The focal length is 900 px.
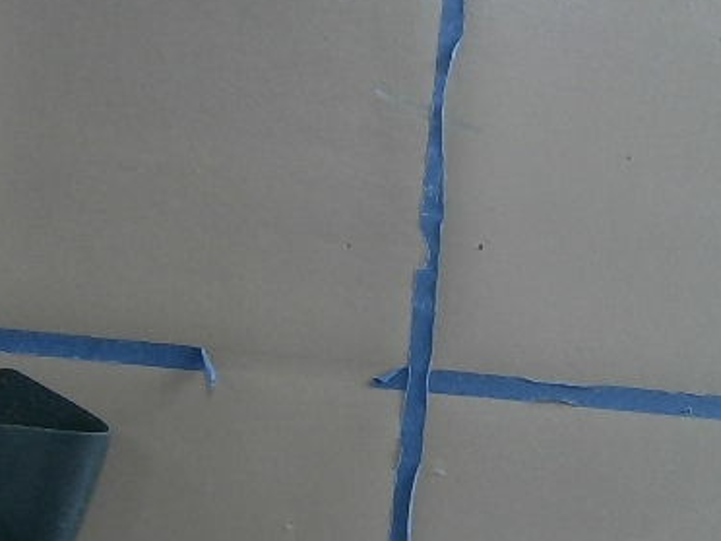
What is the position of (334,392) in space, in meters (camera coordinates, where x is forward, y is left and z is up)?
(0.368, 0.011, -0.050)

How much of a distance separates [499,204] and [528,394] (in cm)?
8.0

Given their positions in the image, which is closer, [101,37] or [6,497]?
[6,497]

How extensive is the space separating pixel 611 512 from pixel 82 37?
295 millimetres

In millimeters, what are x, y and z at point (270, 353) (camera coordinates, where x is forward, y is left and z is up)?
(368, 37, -34)

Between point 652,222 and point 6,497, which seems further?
point 652,222

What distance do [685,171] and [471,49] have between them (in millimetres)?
104

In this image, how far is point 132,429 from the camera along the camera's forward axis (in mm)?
363

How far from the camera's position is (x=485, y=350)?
372 mm

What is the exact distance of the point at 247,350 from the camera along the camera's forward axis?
0.37 meters

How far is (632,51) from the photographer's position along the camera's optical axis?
385 mm

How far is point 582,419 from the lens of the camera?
0.37m

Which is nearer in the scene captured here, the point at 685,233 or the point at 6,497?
the point at 6,497

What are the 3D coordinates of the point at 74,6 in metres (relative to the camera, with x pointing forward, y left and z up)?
(0.378, 0.120, 0.110)

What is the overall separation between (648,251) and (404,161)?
10.9cm

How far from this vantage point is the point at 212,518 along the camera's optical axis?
362mm

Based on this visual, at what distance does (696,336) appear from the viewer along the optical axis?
37.5 cm

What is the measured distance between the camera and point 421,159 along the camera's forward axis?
37.7 cm

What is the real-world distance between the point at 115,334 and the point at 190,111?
0.10m

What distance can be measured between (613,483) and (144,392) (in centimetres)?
19.7

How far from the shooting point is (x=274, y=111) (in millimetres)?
377
